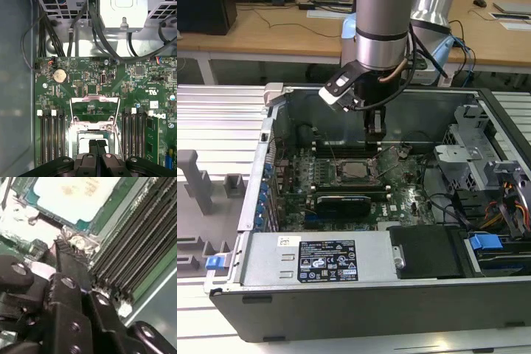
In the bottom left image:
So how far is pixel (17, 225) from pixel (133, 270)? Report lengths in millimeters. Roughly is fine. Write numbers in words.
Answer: eighty-seven millimetres
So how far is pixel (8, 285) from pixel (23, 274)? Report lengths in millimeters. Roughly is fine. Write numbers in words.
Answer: twelve millimetres
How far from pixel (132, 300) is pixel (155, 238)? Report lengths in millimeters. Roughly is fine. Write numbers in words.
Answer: forty-seven millimetres
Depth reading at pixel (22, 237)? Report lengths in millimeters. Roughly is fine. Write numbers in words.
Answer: two hundred eighteen millimetres
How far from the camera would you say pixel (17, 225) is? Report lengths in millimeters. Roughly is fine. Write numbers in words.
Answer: two hundred twelve millimetres
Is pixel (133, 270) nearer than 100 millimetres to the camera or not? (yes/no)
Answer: no
